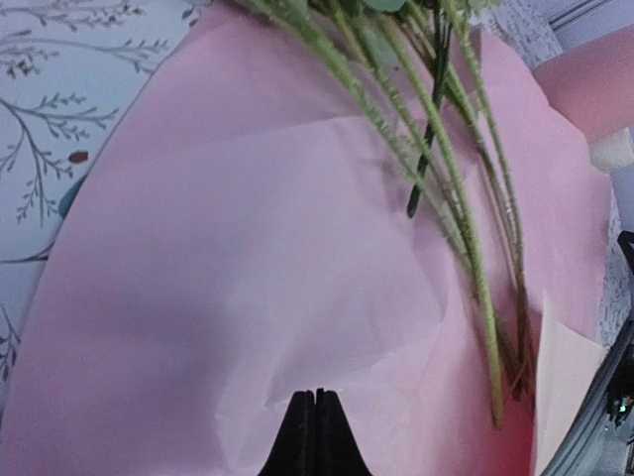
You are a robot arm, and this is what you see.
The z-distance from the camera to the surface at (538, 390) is 21.1 centimeters.
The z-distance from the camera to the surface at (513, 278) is 22.1 centimeters.
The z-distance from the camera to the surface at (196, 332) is 11.9 centimeters.
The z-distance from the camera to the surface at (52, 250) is 9.8 centimeters.
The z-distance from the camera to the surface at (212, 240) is 12.9 centimeters.
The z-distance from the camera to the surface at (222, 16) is 15.0 centimeters.
